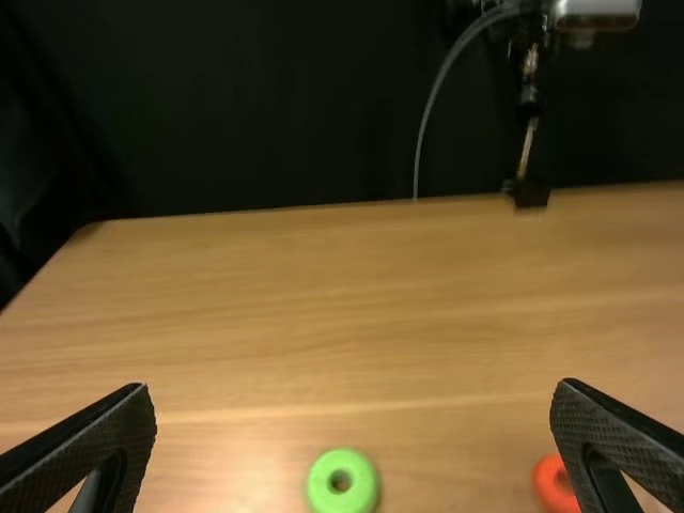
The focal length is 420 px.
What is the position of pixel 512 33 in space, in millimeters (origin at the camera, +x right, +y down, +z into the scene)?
(190, -252, 472)

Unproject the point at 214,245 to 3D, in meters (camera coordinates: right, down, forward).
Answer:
(-0.178, -0.013, 0.568)

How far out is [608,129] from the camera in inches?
27.02

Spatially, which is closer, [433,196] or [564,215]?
[564,215]

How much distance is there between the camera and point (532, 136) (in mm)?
591

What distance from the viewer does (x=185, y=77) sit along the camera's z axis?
61.7cm

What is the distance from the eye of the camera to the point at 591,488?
6.8cm

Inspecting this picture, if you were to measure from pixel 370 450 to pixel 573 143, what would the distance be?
625 mm

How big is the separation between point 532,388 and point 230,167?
0.564 meters

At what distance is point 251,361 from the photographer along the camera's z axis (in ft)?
1.329

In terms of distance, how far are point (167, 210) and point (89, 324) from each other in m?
0.340

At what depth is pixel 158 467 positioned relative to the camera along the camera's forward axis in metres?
0.324

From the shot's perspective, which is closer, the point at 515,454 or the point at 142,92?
the point at 515,454

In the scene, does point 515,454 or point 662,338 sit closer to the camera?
point 515,454

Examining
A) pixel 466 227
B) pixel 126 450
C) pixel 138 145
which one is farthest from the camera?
pixel 138 145

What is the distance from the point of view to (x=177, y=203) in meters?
0.746

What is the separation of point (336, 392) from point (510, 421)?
148 millimetres

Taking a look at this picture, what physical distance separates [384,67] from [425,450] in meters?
0.523

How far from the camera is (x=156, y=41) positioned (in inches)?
23.03

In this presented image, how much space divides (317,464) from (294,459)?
33 mm

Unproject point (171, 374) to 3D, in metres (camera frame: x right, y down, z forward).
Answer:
(-0.166, 0.115, 0.397)

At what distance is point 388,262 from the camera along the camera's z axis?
523mm

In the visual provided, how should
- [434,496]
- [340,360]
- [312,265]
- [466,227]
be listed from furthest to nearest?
[466,227]
[312,265]
[340,360]
[434,496]
